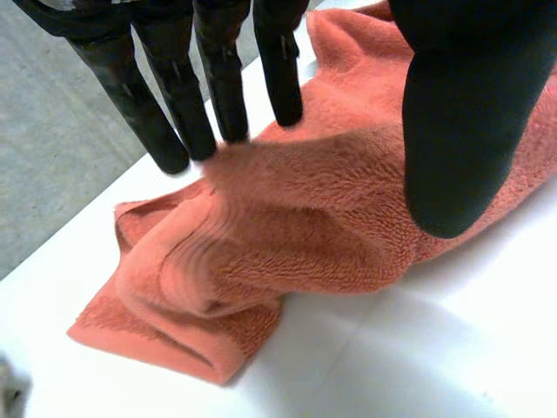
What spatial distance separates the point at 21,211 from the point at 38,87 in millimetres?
186

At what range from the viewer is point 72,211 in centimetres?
55.6

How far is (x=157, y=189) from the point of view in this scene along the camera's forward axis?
0.491m

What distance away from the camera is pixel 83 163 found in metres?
0.556

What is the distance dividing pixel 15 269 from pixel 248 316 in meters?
0.468

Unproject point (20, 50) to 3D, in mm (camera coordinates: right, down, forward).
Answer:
(-365, -228, 478)

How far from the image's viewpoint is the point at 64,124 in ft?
1.731

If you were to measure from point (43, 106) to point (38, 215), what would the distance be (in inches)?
6.53

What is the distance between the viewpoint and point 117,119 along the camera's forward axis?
1.889 ft

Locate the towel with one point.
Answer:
(286, 227)

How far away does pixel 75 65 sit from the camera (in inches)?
20.59

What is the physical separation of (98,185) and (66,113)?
12.2 cm

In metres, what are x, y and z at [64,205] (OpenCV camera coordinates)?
(-0.347, -0.010, 0.549)

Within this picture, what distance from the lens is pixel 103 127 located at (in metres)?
0.564

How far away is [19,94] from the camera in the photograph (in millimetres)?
486
